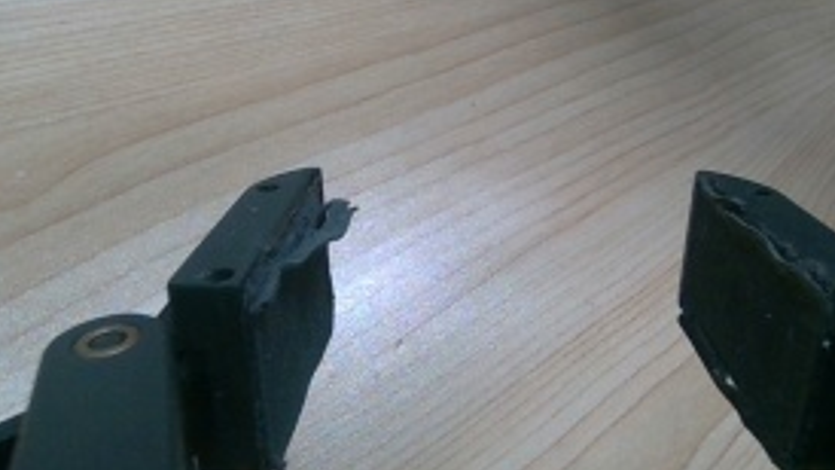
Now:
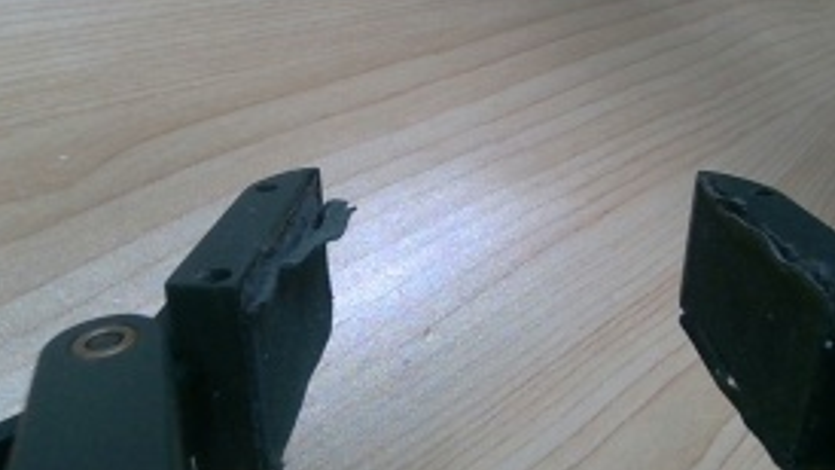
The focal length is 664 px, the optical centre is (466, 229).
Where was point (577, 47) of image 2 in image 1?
[559, 43]
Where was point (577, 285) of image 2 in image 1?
[557, 290]
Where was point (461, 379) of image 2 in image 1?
[434, 392]
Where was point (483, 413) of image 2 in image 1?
[456, 426]
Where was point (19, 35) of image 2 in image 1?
out of view
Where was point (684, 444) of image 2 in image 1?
[667, 452]
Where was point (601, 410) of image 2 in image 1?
[581, 420]
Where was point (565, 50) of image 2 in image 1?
[547, 46]
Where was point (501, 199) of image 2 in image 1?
[478, 203]
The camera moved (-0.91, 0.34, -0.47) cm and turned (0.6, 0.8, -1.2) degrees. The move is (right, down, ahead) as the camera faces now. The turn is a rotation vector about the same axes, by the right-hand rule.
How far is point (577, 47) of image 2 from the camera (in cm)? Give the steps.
Same point in image 1: (559, 43)
Lens distortion: small
Without the rotation = (559, 43) rotated by (-0.6, -0.8, 1.2) degrees = (553, 53)
Parallax in x = 553 − 577 = -24 px
Pixels from centre = 553 − 466 = 87 px
Depth = (focal length × move right − pixels from centre × move ahead) / parallax = (664 × (-0.91) − 87 × (-0.47)) / (-24) = (-604.24 − (-40.89)) / (-24) = -563.35 / (-24) = 23.5 cm
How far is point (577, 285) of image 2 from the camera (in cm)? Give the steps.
Same point in image 1: (557, 290)
Lens distortion: small
Without the rotation = (557, 290) rotated by (-0.6, -0.8, 1.2) degrees = (546, 299)
Parallax in x = 546 − 577 = -31 px
Pixels from centre = 546 − 466 = 80 px
Depth = (focal length × move right − pixels from centre × move ahead) / parallax = (664 × (-0.91) − 80 × (-0.47)) / (-31) = (-604.24 − (-37.6)) / (-31) = -566.64 / (-31) = 18.3 cm
